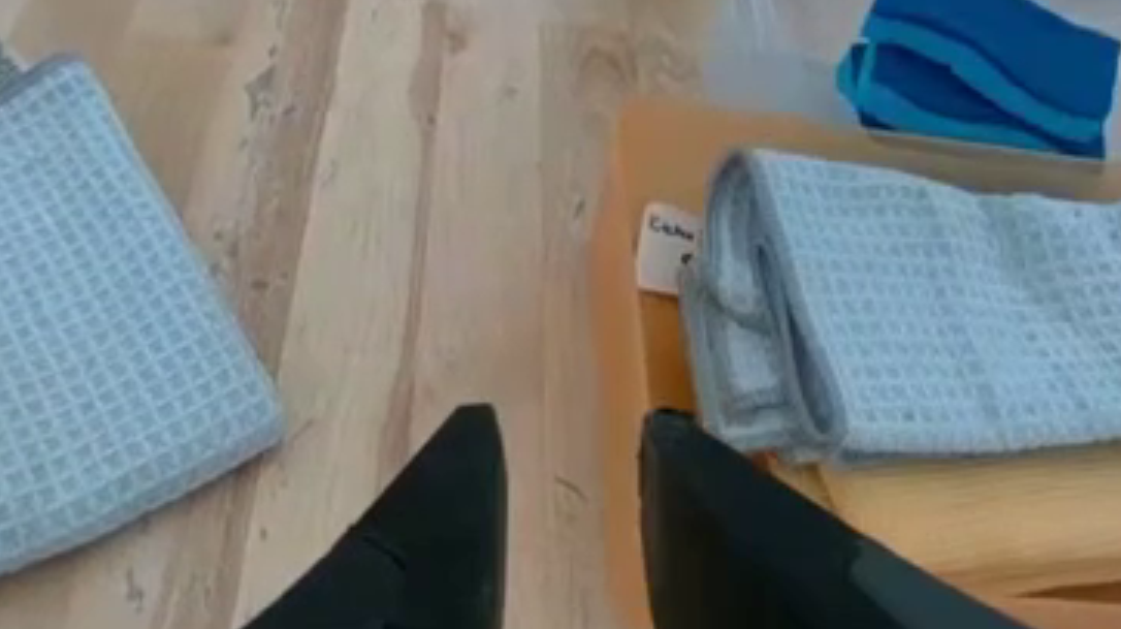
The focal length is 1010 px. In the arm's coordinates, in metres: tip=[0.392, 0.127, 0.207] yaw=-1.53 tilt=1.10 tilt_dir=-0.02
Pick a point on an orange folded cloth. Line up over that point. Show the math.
Orange folded cloth: at (1100, 503)
Spot straight below the gripper: below the picture
Offset right in the picture: about 0.201 m
Offset up in the picture: about 0.099 m
Picture right, in the arm's axes = (cos(yaw), sin(yaw)) = (cos(-1.53), sin(-1.53)) = (0.041, -0.999)
Picture up, in the arm's axes = (-sin(yaw), cos(yaw)) = (0.999, 0.041)
Move = offset right * picture right + offset up * picture up = 0.201 * (0.041, -0.999) + 0.099 * (0.999, 0.041) = (0.107, -0.197) m
Goal = tip + move = (0.392, 0.127) + (0.107, -0.197) = (0.499, -0.070) m
Distance to move = sqrt(0.107^2 + (-0.197)^2) = 0.224 m
Lined up before the move (within 0.02 m)? 0.224 >= 0.02, so no
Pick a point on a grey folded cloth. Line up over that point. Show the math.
Grey folded cloth: at (1011, 305)
Spot straight below the gripper: below the picture
Offset right in the picture: about 0.176 m
Offset up in the picture: about 0.154 m
Picture right, in the arm's axes = (cos(yaw), sin(yaw)) = (cos(-1.53), sin(-1.53)) = (0.041, -0.999)
Picture up, in the arm's axes = (-sin(yaw), cos(yaw)) = (0.999, 0.041)
Move = offset right * picture right + offset up * picture up = 0.176 * (0.041, -0.999) + 0.154 * (0.999, 0.041) = (0.161, -0.170) m
Goal = tip + move = (0.392, 0.127) + (0.161, -0.170) = (0.553, -0.043) m
Distance to move = sqrt(0.161^2 + (-0.170)^2) = 0.234 m
Lined up before the move (within 0.02 m)? 0.234 >= 0.02, so no
